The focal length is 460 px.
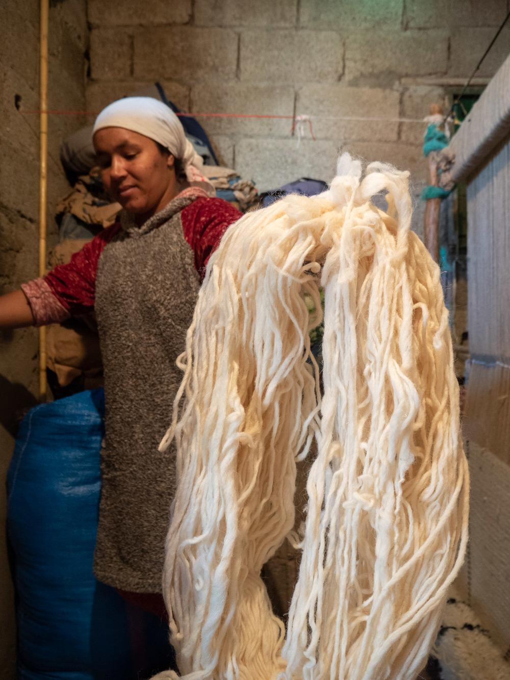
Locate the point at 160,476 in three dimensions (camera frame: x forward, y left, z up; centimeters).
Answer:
(81, 17, -24)

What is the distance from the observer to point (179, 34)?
1578 millimetres

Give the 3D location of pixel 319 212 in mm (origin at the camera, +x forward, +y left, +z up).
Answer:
(473, -67, 131)

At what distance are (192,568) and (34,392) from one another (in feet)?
3.04

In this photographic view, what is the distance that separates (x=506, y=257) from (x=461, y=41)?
1130 millimetres

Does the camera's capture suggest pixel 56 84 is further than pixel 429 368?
Yes

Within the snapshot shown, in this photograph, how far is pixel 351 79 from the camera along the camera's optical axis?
5.15 ft

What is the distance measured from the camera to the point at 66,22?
1432 millimetres

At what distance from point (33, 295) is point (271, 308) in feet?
2.26

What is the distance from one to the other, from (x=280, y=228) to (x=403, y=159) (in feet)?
4.32

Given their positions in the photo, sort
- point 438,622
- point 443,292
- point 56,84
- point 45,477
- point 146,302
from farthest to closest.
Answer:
point 56,84 > point 45,477 > point 146,302 > point 443,292 > point 438,622

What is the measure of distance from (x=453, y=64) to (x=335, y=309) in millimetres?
1537

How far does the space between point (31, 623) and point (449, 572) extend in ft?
3.48

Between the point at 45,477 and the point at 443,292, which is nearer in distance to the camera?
the point at 443,292

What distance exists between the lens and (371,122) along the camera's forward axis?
1.57 meters

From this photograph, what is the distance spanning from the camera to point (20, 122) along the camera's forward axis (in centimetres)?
118

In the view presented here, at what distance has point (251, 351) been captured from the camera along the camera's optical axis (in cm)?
51

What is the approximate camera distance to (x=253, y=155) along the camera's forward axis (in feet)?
5.21

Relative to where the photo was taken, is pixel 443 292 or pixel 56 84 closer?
pixel 443 292

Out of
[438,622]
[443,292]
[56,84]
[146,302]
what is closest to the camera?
[438,622]

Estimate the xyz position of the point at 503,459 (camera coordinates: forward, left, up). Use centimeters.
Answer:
(88, -48, -23)

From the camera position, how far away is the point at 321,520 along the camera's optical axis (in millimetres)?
495

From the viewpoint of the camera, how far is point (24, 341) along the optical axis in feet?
3.93
